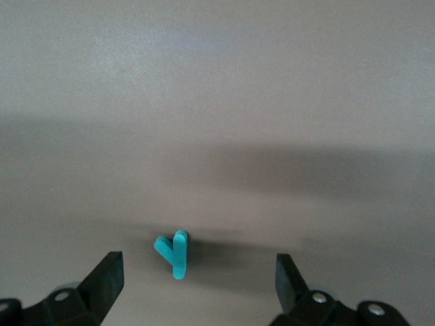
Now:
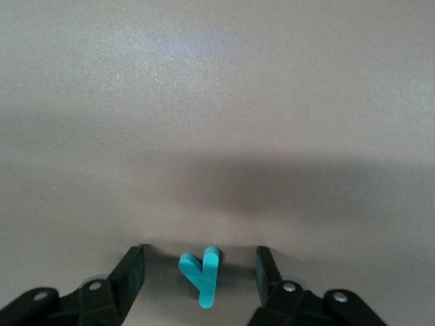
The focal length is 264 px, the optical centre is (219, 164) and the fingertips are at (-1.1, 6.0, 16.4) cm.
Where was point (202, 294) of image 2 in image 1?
[175, 268]
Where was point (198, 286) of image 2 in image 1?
[171, 262]
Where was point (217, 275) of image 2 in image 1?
[186, 250]
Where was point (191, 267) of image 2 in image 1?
[165, 247]
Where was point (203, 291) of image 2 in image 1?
[176, 266]
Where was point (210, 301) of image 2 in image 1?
[182, 273]
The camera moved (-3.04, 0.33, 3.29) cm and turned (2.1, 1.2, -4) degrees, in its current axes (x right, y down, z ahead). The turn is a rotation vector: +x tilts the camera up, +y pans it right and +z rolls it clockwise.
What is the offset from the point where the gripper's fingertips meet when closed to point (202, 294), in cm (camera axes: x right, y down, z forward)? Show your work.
Same point in image 1: (175, 268)
Lens distortion: small
Without the rotation = (175, 268) rotated by (-2.1, -1.2, 4) degrees = (161, 276)
Shift in x = 161 - 202 = -41 px
Pixels from centre = 161 - 219 = -58 px
Depth = (focal length * move right - pixels from centre * move ahead) / shift = (264 * (-3.04) - (-58) * 3.29) / (-41) = (-802.56 - (-190.82)) / (-41) = -611.74 / (-41) = 14.9 cm
Right of the camera = (x - centre x) * depth / focal length = (202 - 219) * 14.9 / 264 = -1.0 cm
Down from the camera = (y - centre y) * depth / focal length = (294 - 164) * 14.9 / 264 = 7.3 cm
Offset = (right, down, depth) - fingertips = (-1.0, 7.3, 14.9) - (-1.1, 6.0, 16.4) = (0.1, 1.3, -1.5) cm
Is that point where the fingertips would close? maybe
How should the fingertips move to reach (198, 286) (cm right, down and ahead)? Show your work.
Same point in image 1: (171, 262)
Lens distortion: small
Without the rotation = (171, 262) rotated by (-2.1, -1.2, 4) degrees = (157, 270)
Shift in x = 157 - 198 = -41 px
Pixels from centre = 157 - 219 = -62 px
Depth = (focal length * move right - pixels from centre * move ahead) / shift = (264 * (-3.04) - (-62) * 3.29) / (-41) = (-802.56 - (-203.98)) / (-41) = -598.58 / (-41) = 14.6 cm
Right of the camera = (x - centre x) * depth / focal length = (198 - 219) * 14.6 / 264 = -1.2 cm
Down from the camera = (y - centre y) * depth / focal length = (286 - 164) * 14.6 / 264 = 6.7 cm
Offset = (right, down, depth) - fingertips = (-1.2, 6.7, 14.6) - (-1.1, 6.0, 16.4) = (-0.1, 0.7, -1.8) cm
Is that point where the fingertips would close? yes
